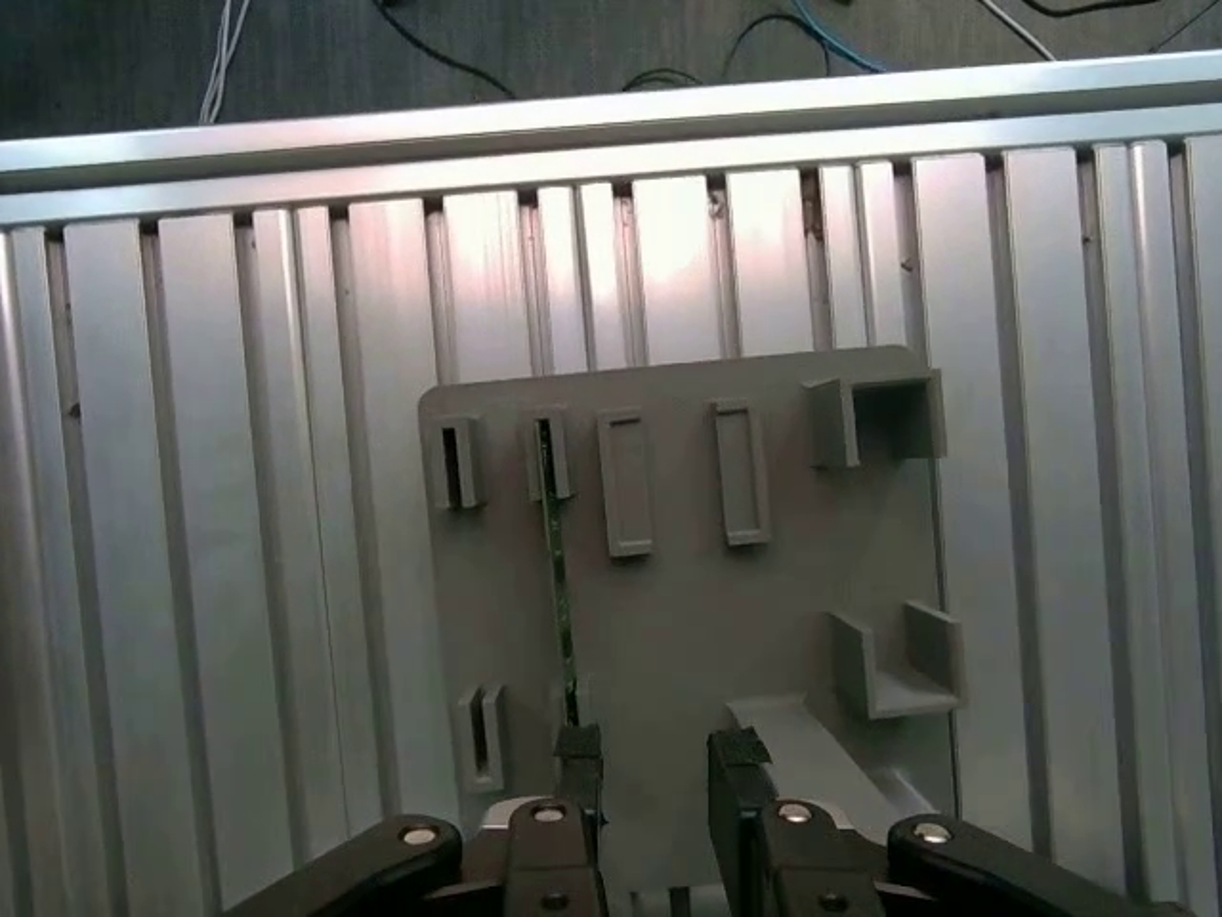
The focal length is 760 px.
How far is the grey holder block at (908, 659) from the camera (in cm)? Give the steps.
Actual size ≈ 4.9 cm
Edge pixels: (833, 668), (962, 653)
Apparent size = √((962 - 833)² + (668 - 653)²) = 130 px
Distance from the camera = focal length · actual size / apparent size = 760 · 4.9 / 130 = 28.6 cm
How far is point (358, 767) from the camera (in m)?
0.32
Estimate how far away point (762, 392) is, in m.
0.31
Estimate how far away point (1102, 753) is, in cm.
32.3
